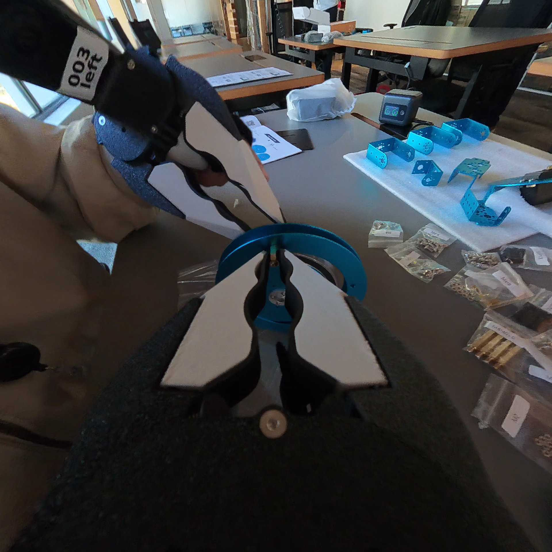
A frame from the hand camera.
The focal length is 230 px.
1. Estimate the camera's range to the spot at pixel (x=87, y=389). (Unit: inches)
8.3
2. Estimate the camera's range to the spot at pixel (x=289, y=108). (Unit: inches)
24.3
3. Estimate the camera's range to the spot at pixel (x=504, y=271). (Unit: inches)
9.7
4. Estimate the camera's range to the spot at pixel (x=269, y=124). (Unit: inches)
25.0
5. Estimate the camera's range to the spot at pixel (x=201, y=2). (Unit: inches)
194.6
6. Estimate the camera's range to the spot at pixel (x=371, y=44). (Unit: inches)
58.2
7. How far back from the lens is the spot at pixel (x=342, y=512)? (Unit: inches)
1.6
